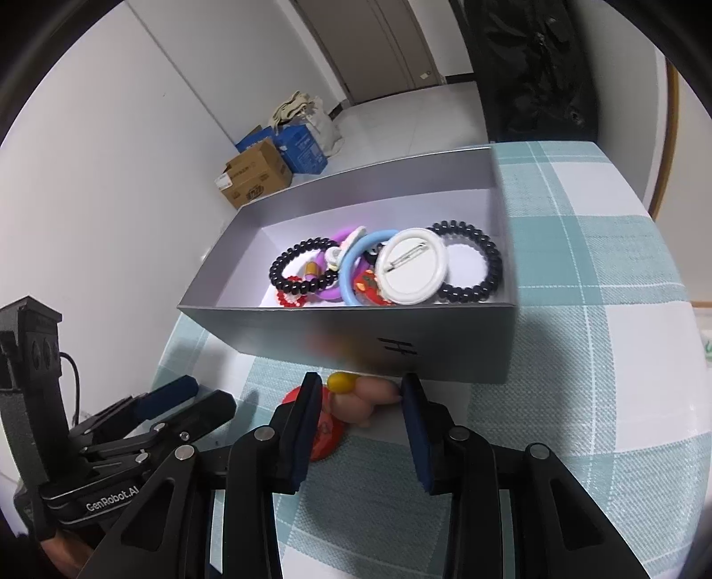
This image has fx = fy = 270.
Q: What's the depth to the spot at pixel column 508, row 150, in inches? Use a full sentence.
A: Looking through the camera, the spot at pixel column 508, row 150 is about 7.8in away.
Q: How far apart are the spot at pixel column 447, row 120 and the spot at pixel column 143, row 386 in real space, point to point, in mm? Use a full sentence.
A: The direct distance between the spot at pixel column 447, row 120 and the spot at pixel column 143, row 386 works out to 1861mm.
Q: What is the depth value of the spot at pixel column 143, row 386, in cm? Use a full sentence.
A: The distance between the lens and the spot at pixel column 143, row 386 is 74.5cm.
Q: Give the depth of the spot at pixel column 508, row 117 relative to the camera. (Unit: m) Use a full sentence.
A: The spot at pixel column 508, row 117 sits 0.299m from the camera.
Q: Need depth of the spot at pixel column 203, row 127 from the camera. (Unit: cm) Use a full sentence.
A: Looking through the camera, the spot at pixel column 203, row 127 is about 88.6cm away.
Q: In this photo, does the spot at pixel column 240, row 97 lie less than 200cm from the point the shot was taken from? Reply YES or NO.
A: YES.
